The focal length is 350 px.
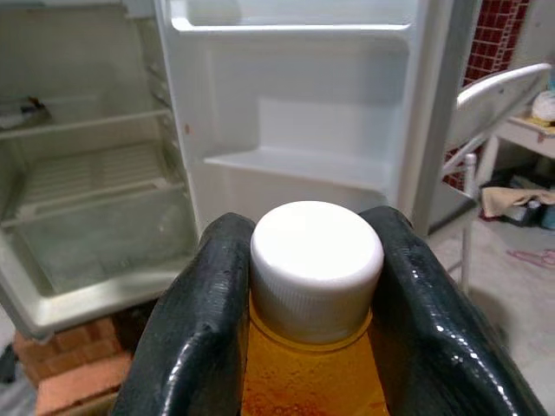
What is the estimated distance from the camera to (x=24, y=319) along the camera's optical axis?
75.7 cm

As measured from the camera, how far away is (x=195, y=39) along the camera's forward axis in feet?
1.685

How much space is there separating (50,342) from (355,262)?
989 millimetres

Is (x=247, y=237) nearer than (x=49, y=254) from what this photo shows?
Yes

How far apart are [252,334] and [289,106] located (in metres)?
0.509

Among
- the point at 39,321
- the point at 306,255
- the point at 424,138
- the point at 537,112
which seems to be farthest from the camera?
the point at 537,112

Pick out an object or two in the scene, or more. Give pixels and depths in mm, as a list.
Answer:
- white cap (316, 256): 69 mm

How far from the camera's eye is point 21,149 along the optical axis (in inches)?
35.24

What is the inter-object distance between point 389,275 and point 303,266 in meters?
0.018

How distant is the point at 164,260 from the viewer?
36.81 inches

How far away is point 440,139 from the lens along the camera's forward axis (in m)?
0.468

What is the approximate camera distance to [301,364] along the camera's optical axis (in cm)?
7.8

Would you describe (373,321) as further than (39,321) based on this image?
No

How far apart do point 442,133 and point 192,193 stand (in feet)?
1.358

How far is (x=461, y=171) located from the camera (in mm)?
998

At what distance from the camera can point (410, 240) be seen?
7.5cm

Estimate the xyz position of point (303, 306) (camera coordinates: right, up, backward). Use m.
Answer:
(0.005, -0.020, -0.067)

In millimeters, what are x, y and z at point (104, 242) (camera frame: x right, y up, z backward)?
(-419, -92, -851)
